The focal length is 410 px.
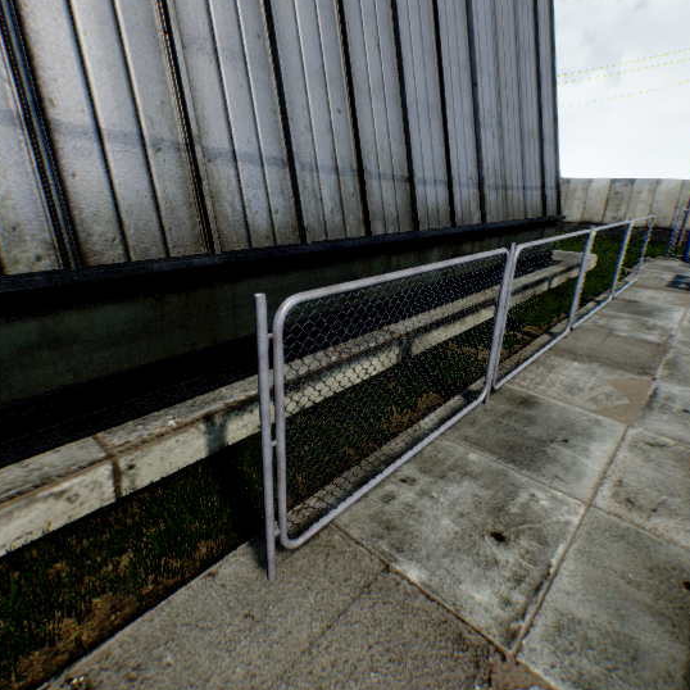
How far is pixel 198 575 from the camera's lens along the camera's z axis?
133 inches

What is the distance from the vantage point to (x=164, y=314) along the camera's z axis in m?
4.54

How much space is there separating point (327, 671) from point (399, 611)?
25.0 inches

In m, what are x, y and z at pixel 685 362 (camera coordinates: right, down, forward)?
(6.09, 0.30, 7.45)

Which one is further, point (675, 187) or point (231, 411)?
point (675, 187)

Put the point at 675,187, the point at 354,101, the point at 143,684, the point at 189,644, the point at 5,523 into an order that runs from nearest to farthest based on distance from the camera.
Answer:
the point at 143,684, the point at 189,644, the point at 5,523, the point at 354,101, the point at 675,187

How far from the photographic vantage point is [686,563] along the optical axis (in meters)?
3.45

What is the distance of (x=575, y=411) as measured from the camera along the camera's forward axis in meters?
5.70

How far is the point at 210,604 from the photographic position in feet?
9.74

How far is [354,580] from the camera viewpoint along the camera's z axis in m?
3.19

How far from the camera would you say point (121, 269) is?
387 cm

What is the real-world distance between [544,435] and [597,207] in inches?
1119

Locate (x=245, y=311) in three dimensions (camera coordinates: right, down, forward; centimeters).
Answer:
(-131, -45, 535)

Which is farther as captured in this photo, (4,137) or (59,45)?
(59,45)

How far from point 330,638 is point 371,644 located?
0.90ft

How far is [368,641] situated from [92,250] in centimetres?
402

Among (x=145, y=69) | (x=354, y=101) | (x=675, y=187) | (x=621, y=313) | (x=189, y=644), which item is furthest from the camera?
(x=675, y=187)

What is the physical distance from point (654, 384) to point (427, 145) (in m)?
5.76

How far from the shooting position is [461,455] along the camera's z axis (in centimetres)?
468

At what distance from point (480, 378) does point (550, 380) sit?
1.13 m

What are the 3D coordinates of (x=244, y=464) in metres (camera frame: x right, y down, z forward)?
(-1.12, 1.31, 4.55)

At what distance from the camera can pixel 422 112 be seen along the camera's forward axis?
7.78 metres

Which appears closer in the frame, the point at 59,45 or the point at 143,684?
the point at 143,684
